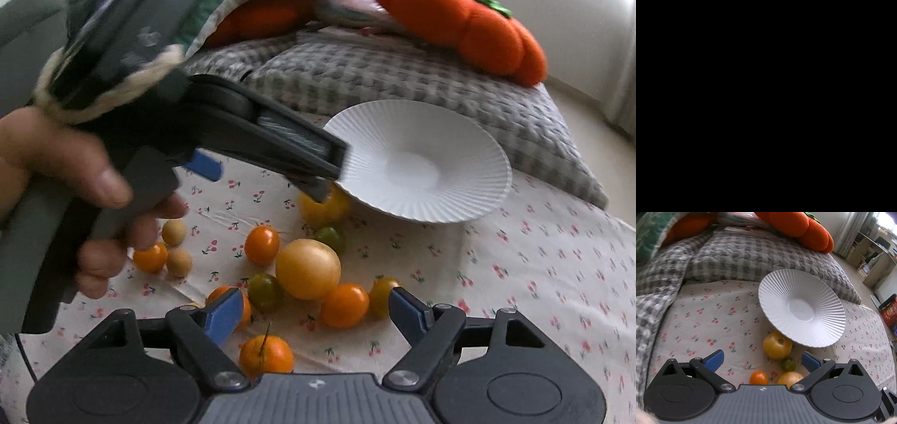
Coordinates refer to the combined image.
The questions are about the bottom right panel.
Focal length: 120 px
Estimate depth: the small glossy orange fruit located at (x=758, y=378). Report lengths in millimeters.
170
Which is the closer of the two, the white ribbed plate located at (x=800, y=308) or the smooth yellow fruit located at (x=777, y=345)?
smooth yellow fruit
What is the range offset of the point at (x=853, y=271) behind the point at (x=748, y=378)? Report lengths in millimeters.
1300
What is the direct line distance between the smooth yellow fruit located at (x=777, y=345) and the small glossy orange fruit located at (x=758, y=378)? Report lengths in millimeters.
61
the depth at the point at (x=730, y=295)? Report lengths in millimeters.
265
